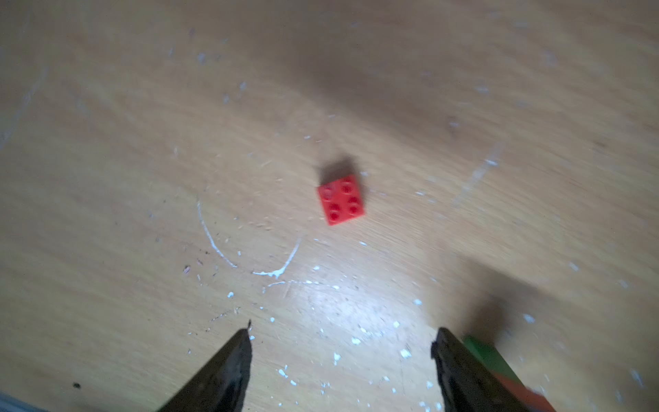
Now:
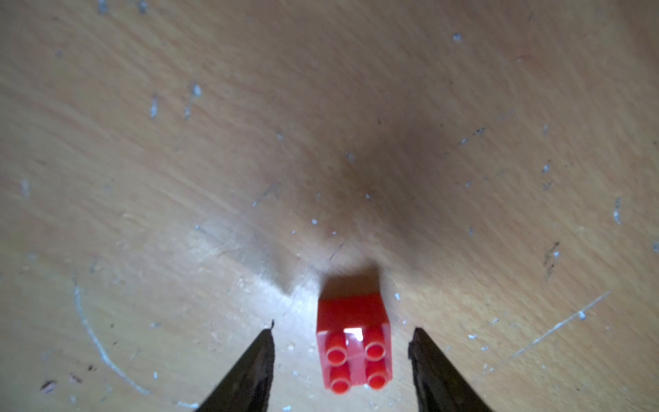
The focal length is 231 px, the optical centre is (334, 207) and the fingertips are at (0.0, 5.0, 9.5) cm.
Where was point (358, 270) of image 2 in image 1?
[336, 161]
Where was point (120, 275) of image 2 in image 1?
[217, 190]
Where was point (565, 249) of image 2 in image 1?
[459, 120]
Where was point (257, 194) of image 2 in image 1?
[277, 128]
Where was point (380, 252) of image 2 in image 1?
[346, 147]
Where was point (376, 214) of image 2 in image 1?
[338, 125]
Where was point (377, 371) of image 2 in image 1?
[351, 203]
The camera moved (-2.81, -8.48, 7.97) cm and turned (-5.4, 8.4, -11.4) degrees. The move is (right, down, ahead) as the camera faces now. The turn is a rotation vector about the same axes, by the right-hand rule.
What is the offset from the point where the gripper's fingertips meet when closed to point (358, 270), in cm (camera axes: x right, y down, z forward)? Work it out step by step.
Match in image 1: (336, 161)
Lens distortion: small
Without the rotation = (336, 161) rotated by (5.4, -8.4, 11.4) degrees = (313, 136)
Parallax in y = 136 − 270 = -134 px
Pixels from centre = 136 − 207 = -71 px
Depth = (focal length × move down − pixels from centre × move ahead) ÷ parallax = (231 × (-8.48) − (-71) × 7.97) ÷ (-134) = (-1958.88 − (-565.87)) ÷ (-134) = -1393.01 ÷ (-134) = 10.4 cm
Right of the camera ≈ 1.1 cm
Down from the camera ≈ 2.6 cm
From the fingertips = (right, down, depth) − fingertips = (1.1, 2.6, 10.4) − (0.0, 5.0, 9.5) = (1.1, -2.4, 0.9) cm
Between the fingers? no
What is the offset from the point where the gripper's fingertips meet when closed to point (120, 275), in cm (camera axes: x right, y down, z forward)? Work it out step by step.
Match in image 1: (217, 190)
Lens distortion: small
Without the rotation = (217, 190) rotated by (5.4, -8.4, 11.4) degrees = (177, 136)
Parallax in y = 136 − 275 = -139 px
Pixels from centre = 136 − 207 = -71 px
Depth = (focal length × move down − pixels from centre × move ahead) ÷ parallax = (231 × (-8.48) − (-71) × 7.97) ÷ (-139) = (-1958.88 − (-565.87)) ÷ (-139) = -1393.01 ÷ (-139) = 10.0 cm
Right of the camera = (x − centre x) × depth ÷ focal length = (120 − 334) × 10.0 ÷ 231 = -9.3 cm
Down from the camera = (y − centre y) × depth ÷ focal length = (275 − 207) × 10.0 ÷ 231 = 2.9 cm
From the fingertips = (right, down, depth) − fingertips = (-9.3, 2.9, 10.0) − (0.0, 5.0, 9.5) = (-9.3, -2.1, 0.5) cm
Between the fingers? no
